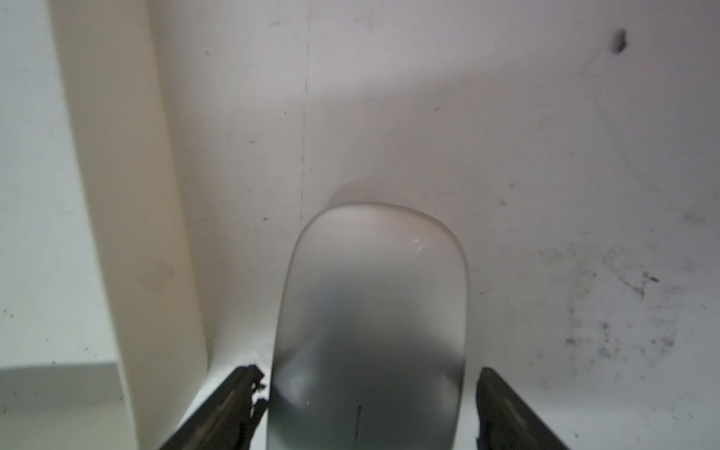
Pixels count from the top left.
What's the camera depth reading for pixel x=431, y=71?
It's roughly 9.6 cm from the lens.
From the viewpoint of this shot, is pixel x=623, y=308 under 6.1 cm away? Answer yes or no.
No.
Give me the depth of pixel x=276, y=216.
10.6 cm from the camera.
